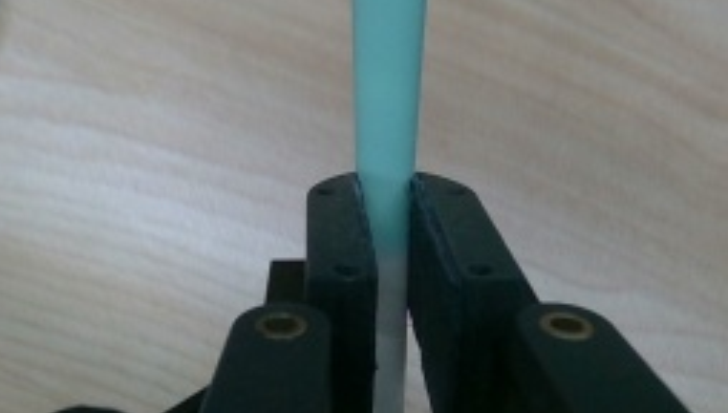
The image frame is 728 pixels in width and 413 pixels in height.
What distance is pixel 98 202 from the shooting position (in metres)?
0.18

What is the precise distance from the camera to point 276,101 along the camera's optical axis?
7.65 inches

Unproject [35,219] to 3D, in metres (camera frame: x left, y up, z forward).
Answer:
(0.099, -0.004, 0.182)

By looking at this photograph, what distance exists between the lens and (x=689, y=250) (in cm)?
18.5

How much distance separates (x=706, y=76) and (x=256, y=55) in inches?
5.63

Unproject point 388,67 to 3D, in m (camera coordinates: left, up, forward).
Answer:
(-0.003, 0.020, 0.088)

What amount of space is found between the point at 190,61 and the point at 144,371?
96 mm

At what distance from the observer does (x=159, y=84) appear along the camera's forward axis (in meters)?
0.20

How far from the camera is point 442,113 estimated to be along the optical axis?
19.5 cm

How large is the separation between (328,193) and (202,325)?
9.5 centimetres

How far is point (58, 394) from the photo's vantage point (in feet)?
0.55

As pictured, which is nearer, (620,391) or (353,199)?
(620,391)

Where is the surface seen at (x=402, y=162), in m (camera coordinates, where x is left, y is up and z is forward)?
(-0.006, 0.007, 0.096)

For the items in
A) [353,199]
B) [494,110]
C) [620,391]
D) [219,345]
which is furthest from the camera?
[494,110]

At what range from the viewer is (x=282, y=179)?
18.7 cm

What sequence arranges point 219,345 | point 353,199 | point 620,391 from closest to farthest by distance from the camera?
point 620,391
point 353,199
point 219,345

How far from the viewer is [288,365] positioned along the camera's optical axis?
6.3 cm

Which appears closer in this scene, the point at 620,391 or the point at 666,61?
the point at 620,391

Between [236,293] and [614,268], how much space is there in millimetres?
109

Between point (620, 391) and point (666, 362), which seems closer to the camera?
point (620, 391)

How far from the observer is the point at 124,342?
0.17 metres

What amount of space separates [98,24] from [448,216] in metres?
0.16

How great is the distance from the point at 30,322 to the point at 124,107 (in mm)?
70
